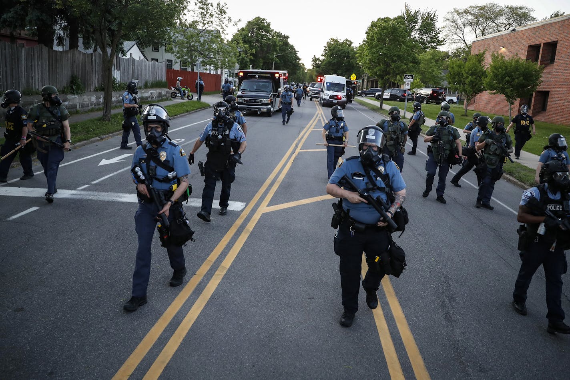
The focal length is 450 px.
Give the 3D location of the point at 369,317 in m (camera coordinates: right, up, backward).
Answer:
(0.90, -1.36, -4.79)

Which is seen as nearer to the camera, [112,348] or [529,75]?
[112,348]

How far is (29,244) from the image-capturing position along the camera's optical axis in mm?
6156

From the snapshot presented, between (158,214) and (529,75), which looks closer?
(158,214)

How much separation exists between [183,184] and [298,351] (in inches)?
83.7

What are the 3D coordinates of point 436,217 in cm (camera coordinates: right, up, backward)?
(299, -54, -882)

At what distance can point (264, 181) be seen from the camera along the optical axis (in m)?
10.8

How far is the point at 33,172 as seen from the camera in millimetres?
10203

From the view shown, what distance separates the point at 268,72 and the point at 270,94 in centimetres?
230

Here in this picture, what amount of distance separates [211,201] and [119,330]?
3577mm

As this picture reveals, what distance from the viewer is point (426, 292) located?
5426mm

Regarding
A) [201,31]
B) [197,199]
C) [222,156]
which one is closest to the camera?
[222,156]

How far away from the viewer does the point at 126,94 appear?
13297mm

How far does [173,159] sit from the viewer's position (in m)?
4.84

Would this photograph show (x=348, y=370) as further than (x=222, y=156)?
No

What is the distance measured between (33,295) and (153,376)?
81.3 inches

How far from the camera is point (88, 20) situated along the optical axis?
1862 centimetres

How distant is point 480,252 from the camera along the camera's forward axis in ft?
23.0

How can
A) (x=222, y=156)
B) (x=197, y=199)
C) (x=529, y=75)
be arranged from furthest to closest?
(x=529, y=75) > (x=197, y=199) > (x=222, y=156)

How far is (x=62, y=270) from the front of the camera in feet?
17.9

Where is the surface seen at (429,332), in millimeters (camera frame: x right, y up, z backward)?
(1464, -1446, -4535)

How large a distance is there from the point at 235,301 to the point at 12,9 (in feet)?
86.3

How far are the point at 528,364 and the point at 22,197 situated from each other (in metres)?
8.38
